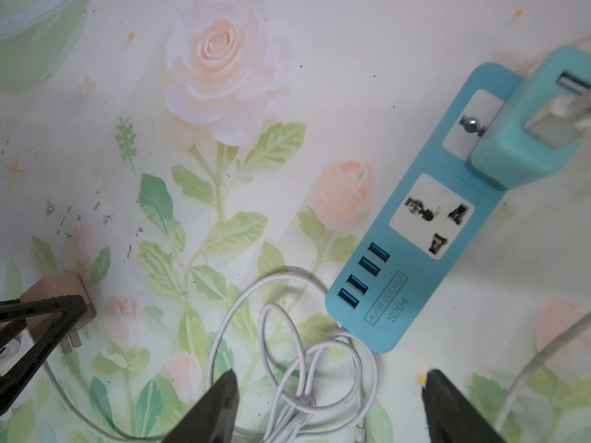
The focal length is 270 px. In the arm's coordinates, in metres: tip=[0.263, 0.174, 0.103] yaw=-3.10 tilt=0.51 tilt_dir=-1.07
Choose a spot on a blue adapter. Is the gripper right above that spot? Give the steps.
Blue adapter: pixel (514, 142)
Spot straight below the gripper: (360, 318)
Error right in the picture ≈ 0.064 m
Error up in the picture ≈ 0.081 m
Picture right, in the arm's axes = (cos(yaw), sin(yaw)) = (cos(-3.10), sin(-3.10)) = (-0.999, -0.042)
Picture up, in the arm's axes = (-sin(yaw), cos(yaw)) = (0.042, -0.999)
Move = error right · picture right + error up · picture up = 0.064 · (-0.999, -0.042) + 0.081 · (0.042, -0.999) = (-0.061, -0.084) m
New position = tip + move = (0.263, 0.174) + (-0.061, -0.084) = (0.202, 0.090) m
Distance to move = √((-0.061)² + (-0.084)²) = 0.104 m
Lined up (within 0.02 m)? 0.104 ≥ 0.02, so no
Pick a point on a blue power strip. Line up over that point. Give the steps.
Blue power strip: pixel (411, 235)
Spot straight below the gripper: (360, 318)
Error right in the picture ≈ 0.029 m
Error up in the picture ≈ 0.047 m
Picture right, in the arm's axes = (cos(yaw), sin(yaw)) = (cos(-3.10), sin(-3.10)) = (-0.999, -0.042)
Picture up, in the arm's axes = (-sin(yaw), cos(yaw)) = (0.042, -0.999)
Move = error right · picture right + error up · picture up = 0.029 · (-0.999, -0.042) + 0.047 · (0.042, -0.999) = (-0.027, -0.048) m
New position = tip + move = (0.263, 0.174) + (-0.027, -0.048) = (0.236, 0.126) m
Distance to move = √((-0.027)² + (-0.048)²) = 0.055 m
Already lined up (within 0.02 m)? 0.055 ≥ 0.02, so no
